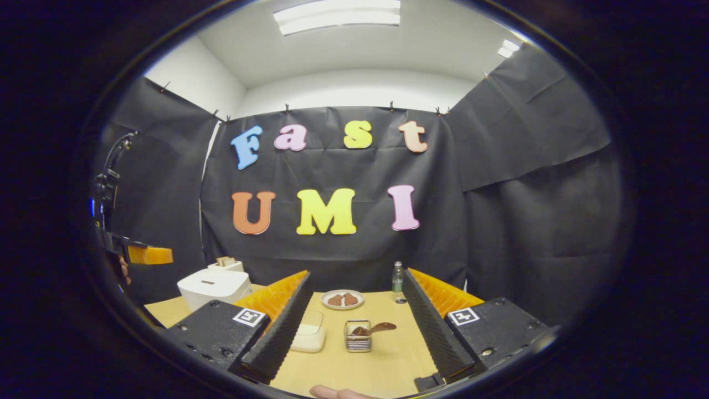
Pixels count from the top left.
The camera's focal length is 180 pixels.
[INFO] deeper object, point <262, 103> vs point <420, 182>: Point <262, 103>
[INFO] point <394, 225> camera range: 1.04 metres
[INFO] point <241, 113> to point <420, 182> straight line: 2.08 metres
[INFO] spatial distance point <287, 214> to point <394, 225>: 0.65 metres
